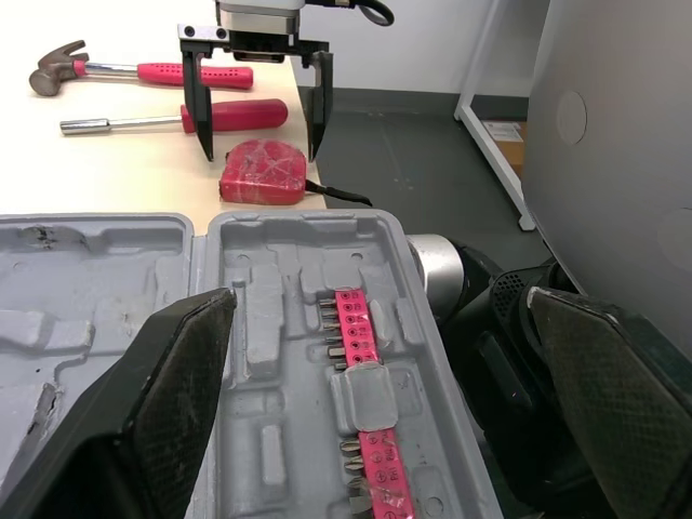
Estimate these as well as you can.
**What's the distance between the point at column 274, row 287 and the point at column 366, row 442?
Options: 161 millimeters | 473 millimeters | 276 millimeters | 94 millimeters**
94 millimeters

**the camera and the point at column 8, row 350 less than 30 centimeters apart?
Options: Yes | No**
Yes

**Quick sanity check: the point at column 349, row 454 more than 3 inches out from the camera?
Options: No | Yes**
Yes

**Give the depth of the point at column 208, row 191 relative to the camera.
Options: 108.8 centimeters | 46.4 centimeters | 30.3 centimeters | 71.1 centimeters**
30.3 centimeters

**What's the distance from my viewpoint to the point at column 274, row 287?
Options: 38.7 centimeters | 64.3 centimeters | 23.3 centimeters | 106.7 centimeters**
23.3 centimeters

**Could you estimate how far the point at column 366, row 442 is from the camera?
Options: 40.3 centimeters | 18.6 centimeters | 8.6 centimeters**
18.6 centimeters

